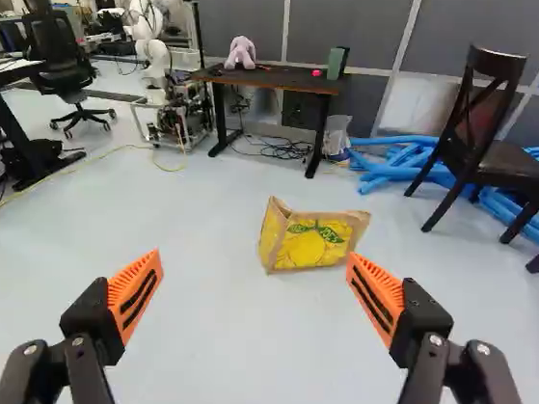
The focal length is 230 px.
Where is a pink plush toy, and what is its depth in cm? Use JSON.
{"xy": [242, 52], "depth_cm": 165.2}
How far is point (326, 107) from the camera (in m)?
1.56
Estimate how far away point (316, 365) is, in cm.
83.6
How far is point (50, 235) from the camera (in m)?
1.32
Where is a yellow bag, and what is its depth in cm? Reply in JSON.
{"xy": [298, 240], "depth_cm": 109.3}
